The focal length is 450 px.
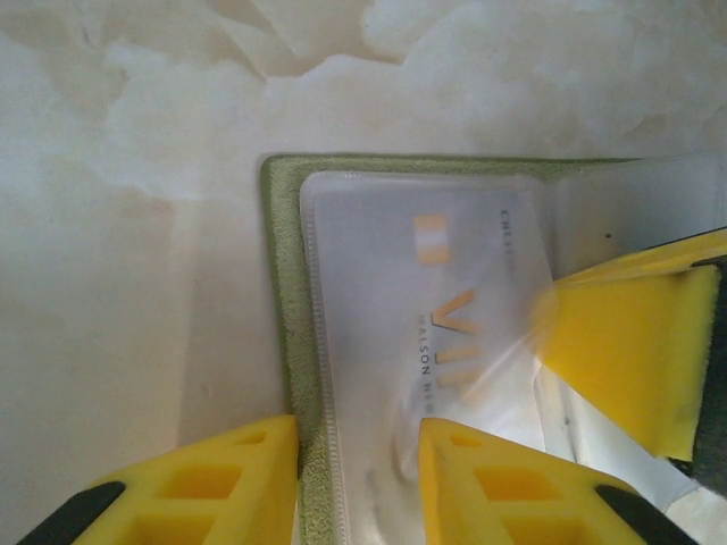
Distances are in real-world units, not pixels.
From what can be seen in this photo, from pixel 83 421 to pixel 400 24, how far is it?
11.1cm

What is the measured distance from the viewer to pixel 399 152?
0.352ft

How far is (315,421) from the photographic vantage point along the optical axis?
9.5 cm

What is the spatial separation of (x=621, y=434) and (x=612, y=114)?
95 mm

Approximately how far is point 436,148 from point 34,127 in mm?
84

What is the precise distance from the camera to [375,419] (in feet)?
0.318

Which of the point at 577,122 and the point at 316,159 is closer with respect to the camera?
the point at 316,159

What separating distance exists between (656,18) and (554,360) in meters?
0.125

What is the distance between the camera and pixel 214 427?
3.50 inches

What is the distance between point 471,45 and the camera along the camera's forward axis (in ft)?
0.383

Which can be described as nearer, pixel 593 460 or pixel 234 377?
pixel 234 377

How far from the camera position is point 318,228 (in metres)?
0.097

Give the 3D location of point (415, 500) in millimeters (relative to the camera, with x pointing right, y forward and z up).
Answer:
(13, 99, -50)

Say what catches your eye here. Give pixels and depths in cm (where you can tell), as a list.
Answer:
- single card holder [283,296]: 9.4 cm
- clear plastic pocket [342,216]

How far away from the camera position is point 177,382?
0.087 metres

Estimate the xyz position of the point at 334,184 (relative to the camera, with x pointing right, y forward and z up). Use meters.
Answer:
(-0.005, 0.100, 0.021)

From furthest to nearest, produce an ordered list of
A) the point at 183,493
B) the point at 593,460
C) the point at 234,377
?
the point at 593,460 > the point at 234,377 > the point at 183,493

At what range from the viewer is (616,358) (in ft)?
0.271
